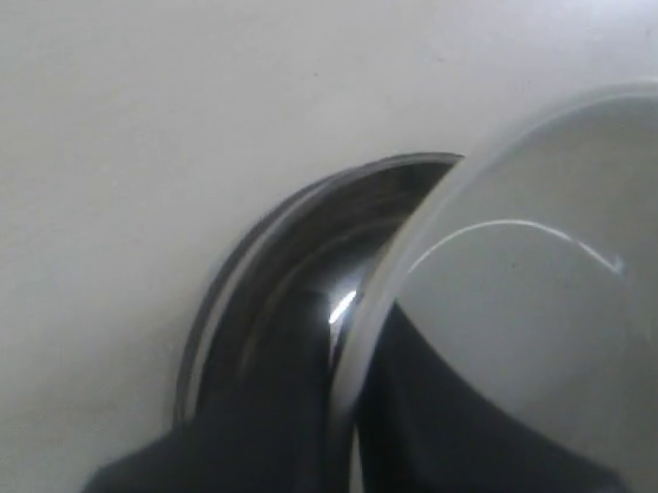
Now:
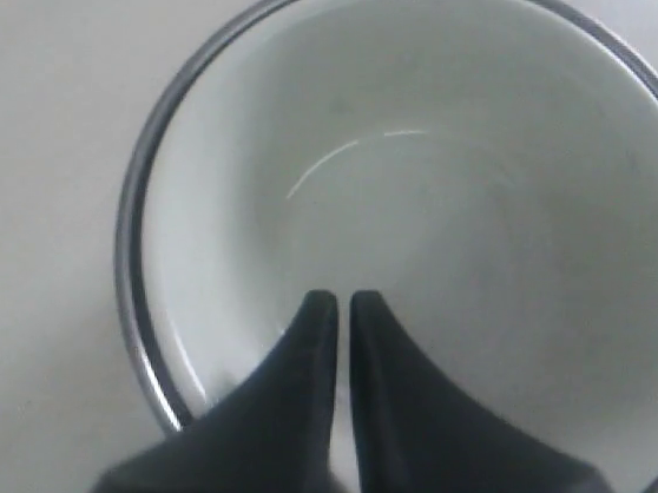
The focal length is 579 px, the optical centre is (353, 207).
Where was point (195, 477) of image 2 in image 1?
on the gripper
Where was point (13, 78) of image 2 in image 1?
out of view
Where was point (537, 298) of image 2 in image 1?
hidden
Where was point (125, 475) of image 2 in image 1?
on the gripper
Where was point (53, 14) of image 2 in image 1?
out of view
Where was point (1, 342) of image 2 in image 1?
out of view
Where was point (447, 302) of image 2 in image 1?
hidden
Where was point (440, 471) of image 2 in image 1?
on the gripper
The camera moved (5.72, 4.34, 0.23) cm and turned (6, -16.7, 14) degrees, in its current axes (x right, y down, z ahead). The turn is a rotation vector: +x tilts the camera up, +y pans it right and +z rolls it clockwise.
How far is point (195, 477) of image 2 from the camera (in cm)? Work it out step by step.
In image 1: it moves with the camera, so can't triangulate
Estimated depth ≈ 5.5 cm
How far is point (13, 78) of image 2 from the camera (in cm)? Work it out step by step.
In image 1: out of view, so can't triangulate
Estimated depth ≈ 22.2 cm
